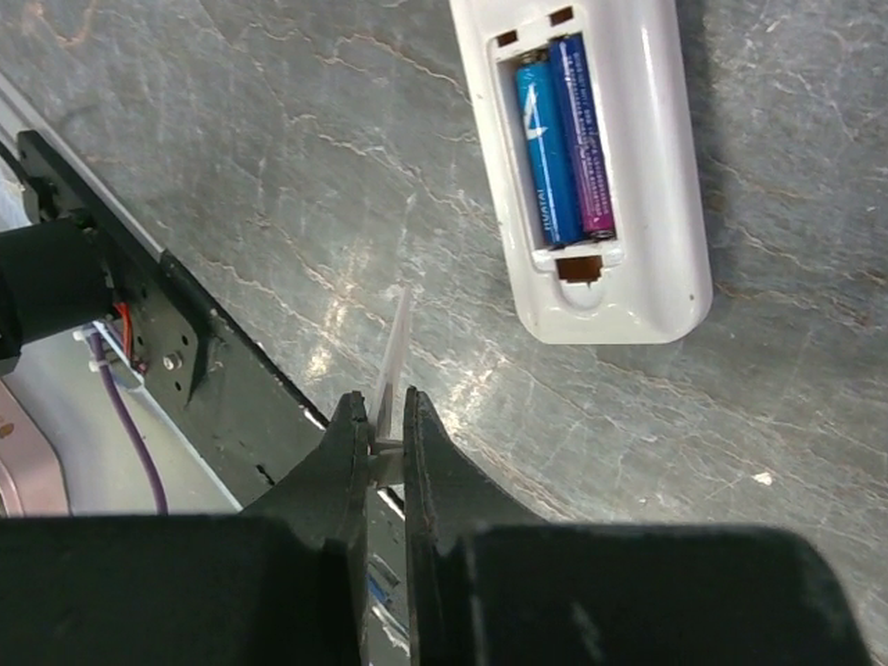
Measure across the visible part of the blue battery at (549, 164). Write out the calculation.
Real size ≈ 4.4 cm
Edges: (531, 56), (564, 244)
Apparent size = sqrt((564 - 531)^2 + (244 - 56)^2) = 191 px
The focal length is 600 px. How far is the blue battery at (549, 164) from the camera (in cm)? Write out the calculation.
Depth = focal length * real size / apparent size = 600 * 4.4 / 191 = 13.8 cm
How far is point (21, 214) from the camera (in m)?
0.44
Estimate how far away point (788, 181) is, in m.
0.13
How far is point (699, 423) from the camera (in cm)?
15.9
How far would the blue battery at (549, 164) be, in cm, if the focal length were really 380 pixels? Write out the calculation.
Depth = focal length * real size / apparent size = 380 * 4.4 / 191 = 8.8 cm
